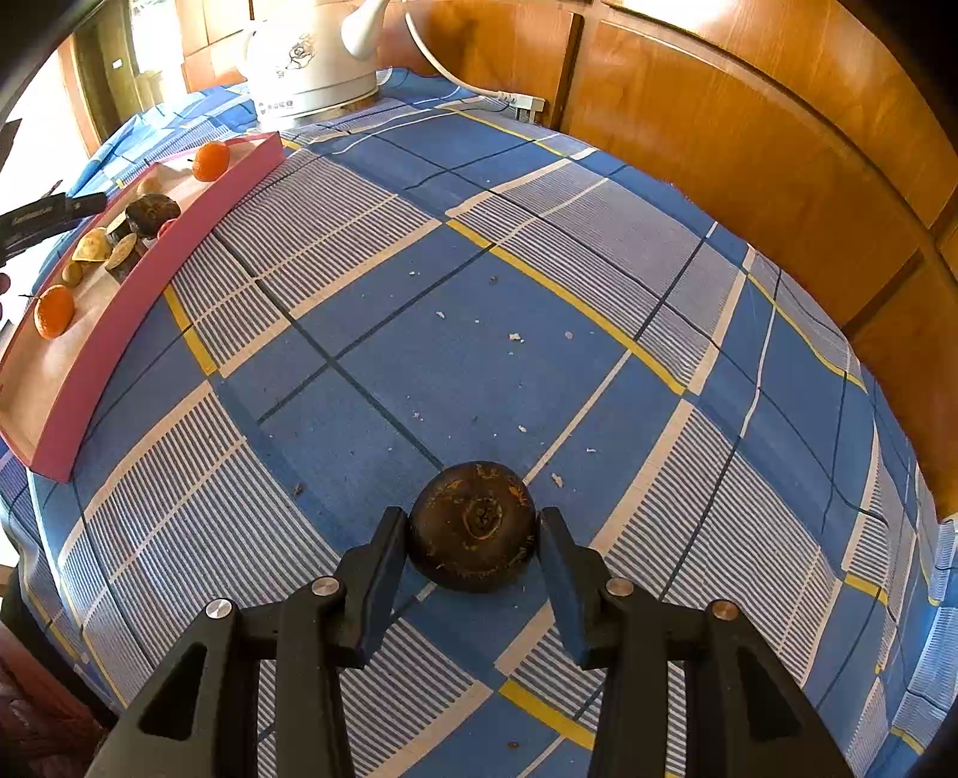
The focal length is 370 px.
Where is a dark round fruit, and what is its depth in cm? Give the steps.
Pixel: (474, 522)
Edges: (411, 526), (534, 526)
Apparent span = 534 - 411 = 123 px
Actual span: about 3.9 cm
Depth = focal length * actual span / apparent span = 370 * 3.9 / 123 = 11.7 cm
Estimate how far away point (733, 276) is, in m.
0.209
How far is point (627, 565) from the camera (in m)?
0.127
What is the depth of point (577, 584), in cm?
7.7
